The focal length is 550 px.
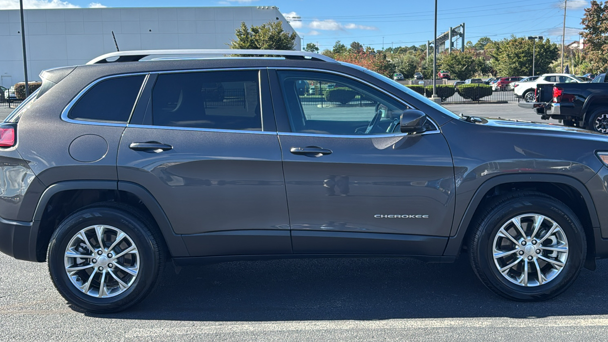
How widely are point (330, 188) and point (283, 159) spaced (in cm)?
37

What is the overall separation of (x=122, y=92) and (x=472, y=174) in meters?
2.49

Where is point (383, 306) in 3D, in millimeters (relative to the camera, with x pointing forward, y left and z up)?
(3882, -567, -961)

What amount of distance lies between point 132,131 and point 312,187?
4.21 feet

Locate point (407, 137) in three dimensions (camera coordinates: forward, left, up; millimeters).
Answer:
(3691, -699, 226)

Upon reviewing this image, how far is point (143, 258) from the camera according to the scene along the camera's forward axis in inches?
149

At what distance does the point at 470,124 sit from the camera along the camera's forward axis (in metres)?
3.77

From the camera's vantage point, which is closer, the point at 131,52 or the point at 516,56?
the point at 131,52

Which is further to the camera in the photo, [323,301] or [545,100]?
[545,100]

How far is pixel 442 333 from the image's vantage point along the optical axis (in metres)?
3.44

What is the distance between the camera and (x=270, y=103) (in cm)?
381

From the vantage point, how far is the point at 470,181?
12.1 feet

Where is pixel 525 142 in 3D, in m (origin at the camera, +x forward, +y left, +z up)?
(3.72, -1.53, 0.20)

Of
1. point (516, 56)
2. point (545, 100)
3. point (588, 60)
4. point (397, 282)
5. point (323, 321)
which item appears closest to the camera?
point (323, 321)

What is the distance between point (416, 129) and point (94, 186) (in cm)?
219

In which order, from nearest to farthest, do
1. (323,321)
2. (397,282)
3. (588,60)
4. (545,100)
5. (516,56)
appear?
1. (323,321)
2. (397,282)
3. (545,100)
4. (588,60)
5. (516,56)

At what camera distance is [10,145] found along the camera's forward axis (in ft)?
12.6

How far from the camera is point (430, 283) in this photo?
14.1 feet

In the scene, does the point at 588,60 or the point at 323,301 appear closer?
the point at 323,301

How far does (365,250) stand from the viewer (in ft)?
12.5

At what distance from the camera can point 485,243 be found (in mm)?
3752

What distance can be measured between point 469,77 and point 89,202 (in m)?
80.1

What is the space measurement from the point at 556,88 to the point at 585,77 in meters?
24.3
